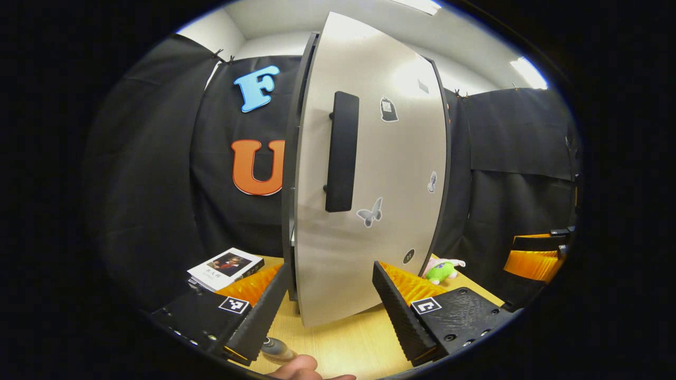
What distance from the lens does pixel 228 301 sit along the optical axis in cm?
6.3

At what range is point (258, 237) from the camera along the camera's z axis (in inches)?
29.13

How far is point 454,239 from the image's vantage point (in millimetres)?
1009

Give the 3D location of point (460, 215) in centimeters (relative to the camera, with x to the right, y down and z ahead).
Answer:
(90.3, 18.6, 98.1)

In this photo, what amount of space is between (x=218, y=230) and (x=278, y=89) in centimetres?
88.8

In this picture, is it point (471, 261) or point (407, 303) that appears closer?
point (407, 303)

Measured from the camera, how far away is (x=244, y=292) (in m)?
0.085

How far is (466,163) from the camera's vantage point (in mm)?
918

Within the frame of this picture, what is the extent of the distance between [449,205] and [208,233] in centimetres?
148.5

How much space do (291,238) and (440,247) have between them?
1.141 metres

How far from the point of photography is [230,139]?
2.193ft

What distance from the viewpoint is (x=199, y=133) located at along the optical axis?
607 mm

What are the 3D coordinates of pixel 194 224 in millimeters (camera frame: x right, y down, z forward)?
(-738, 185, 630)

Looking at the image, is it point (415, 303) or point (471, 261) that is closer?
point (415, 303)

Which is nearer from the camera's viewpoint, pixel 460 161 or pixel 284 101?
pixel 284 101

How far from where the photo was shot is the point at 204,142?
0.626m

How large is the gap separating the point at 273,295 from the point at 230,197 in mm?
759

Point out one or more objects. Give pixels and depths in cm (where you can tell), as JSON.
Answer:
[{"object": "butterfly", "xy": [370, 214]}, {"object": "wooden table", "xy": [343, 343]}, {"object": "book", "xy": [224, 267], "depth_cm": 42.2}, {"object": "green plush toy", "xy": [441, 271], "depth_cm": 49.7}, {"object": "bottle", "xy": [274, 348]}, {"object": "cabinet door", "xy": [370, 179]}]
